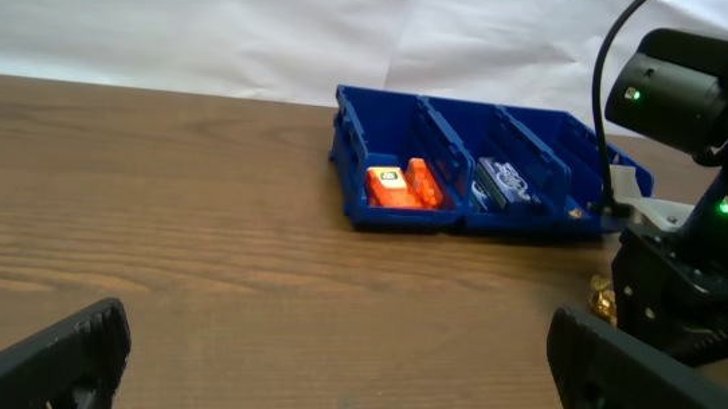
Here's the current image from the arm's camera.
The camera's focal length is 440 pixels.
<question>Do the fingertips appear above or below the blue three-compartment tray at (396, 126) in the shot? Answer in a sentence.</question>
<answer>The fingertips appear below the blue three-compartment tray at (396, 126) in the shot.</answer>
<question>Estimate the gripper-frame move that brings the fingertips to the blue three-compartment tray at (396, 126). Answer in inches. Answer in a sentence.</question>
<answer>The hand-frame displacement from the fingertips to the blue three-compartment tray at (396, 126) is 2.1 in to the right, 4.4 in down and 16.3 in forward.</answer>
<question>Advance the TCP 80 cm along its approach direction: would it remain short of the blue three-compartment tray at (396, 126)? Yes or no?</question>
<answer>no</answer>
